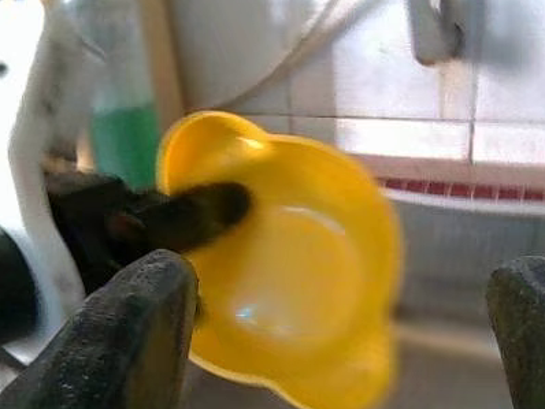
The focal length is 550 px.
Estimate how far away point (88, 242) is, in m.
0.182
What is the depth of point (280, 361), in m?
0.245
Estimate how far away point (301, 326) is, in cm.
25.2
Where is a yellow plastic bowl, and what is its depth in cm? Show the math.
Position in the image: (299, 283)
Edges: (280, 136), (280, 394)
Apparent span = 394 - 136 = 258 px
Real span ≈ 11.1 cm
Depth = focal length × real span / apparent span = 550 × 11.1 / 258 = 23.7 cm
